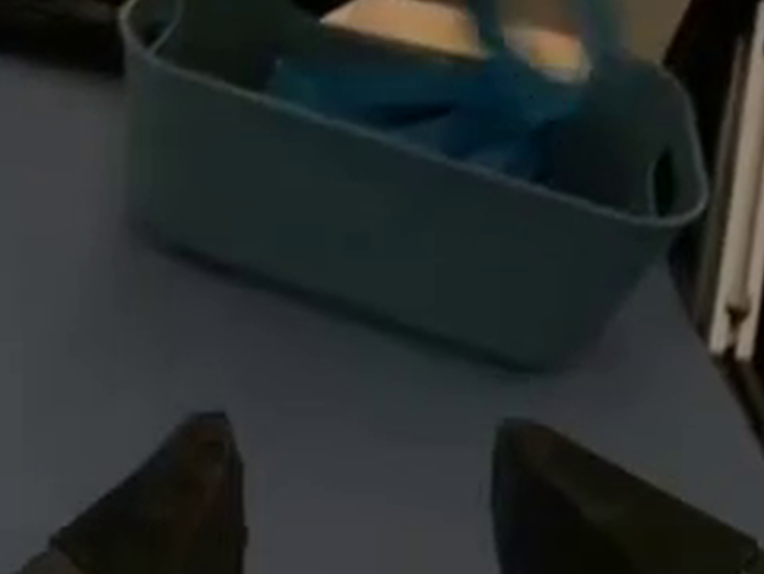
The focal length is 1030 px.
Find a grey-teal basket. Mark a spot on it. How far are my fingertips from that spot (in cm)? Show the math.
Where the fingertips would meet: at (379, 475), depth ≈ 11.0 cm
Grey-teal basket: at (483, 258), depth ≈ 34.0 cm
Ahead = object depth − fingertip depth = 34.0 − 11.0 = 23.0 cm
Right of the fingertips ≈ 5.6 cm
Down from the fingertips ≈ -3.1 cm
Total distance = √(ahead² + right² + down²) = √(23.0² + 5.6² + (-3.1)²) = 23.9 cm
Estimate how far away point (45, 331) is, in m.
0.333
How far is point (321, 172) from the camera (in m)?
0.333
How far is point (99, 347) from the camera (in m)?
0.332
